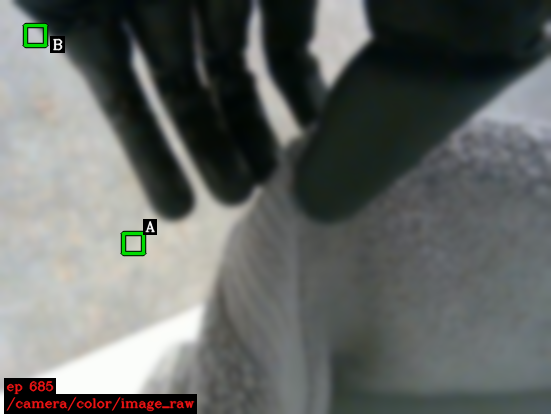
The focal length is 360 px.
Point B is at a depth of 0.536 metres.
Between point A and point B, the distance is 0.354 metres.
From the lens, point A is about 0.617 metres away.
